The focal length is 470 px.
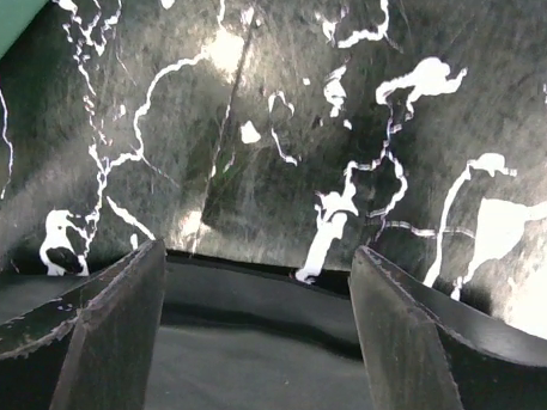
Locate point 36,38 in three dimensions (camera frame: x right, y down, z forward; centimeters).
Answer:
(-8.3, -5.8, 16.0)

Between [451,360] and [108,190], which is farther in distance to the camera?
[108,190]

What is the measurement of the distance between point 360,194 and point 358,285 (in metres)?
0.028

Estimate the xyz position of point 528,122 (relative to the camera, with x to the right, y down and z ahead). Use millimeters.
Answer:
(69, -22, 127)

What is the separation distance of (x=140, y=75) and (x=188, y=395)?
0.401 ft

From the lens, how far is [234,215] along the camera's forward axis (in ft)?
0.527

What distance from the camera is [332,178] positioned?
0.483 ft

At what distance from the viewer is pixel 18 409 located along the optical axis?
60 millimetres

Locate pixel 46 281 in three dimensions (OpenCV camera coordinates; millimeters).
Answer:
(-92, 31, 186)

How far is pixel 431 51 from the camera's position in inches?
5.05

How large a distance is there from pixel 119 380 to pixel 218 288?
6.8cm

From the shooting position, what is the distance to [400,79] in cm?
13.3

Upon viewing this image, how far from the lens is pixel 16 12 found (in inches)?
5.53

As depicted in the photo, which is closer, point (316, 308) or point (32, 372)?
point (32, 372)

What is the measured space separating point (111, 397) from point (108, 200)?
0.091 m

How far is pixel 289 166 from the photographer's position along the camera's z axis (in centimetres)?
15.0

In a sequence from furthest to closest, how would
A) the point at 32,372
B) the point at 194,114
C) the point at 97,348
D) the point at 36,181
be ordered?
the point at 36,181 > the point at 194,114 > the point at 97,348 > the point at 32,372

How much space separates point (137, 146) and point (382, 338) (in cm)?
10.3

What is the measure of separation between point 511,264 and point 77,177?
0.495ft

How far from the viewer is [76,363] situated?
0.079 m

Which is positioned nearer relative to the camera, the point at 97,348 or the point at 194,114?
the point at 97,348

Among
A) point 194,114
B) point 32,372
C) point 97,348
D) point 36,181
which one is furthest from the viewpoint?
point 36,181

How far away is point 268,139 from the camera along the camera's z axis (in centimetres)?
14.9
